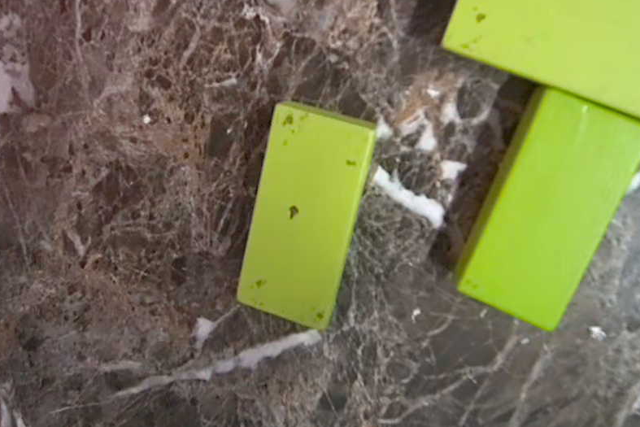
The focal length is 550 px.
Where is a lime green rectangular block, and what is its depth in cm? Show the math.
Position in the image: (578, 148)
Endpoints: (502, 310), (598, 106)
Size in pixels = sqrt((598 - 502)^2 + (310 - 106)^2) = 225 px
Real size ≈ 5.7 cm
Distance from the camera = focal length * real size / size in pixels = 550 * 5.7 / 225 = 13.9 cm
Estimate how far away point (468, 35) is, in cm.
14.3
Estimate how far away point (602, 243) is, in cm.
15.7
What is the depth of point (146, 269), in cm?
19.6
